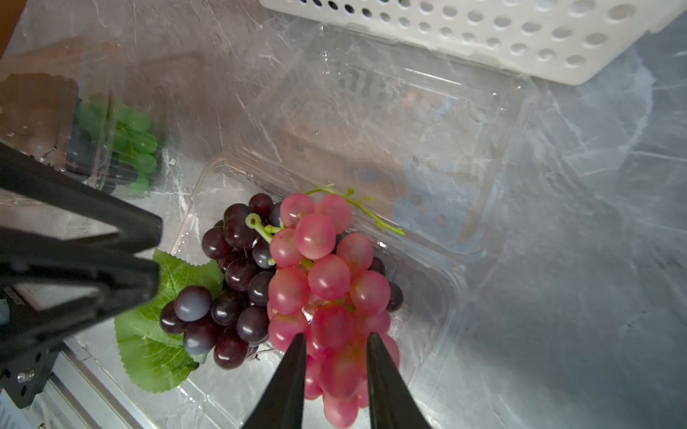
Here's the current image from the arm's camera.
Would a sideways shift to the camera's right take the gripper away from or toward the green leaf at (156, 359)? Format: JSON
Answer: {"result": "away from"}
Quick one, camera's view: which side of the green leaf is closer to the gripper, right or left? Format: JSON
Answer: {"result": "right"}
